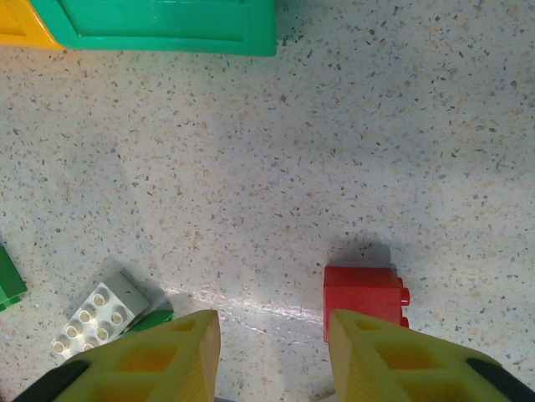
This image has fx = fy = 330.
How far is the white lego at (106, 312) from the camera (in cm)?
21.9
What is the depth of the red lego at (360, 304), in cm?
16.5
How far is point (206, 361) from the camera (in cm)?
7.6
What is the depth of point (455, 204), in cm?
18.0
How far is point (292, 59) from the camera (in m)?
0.186
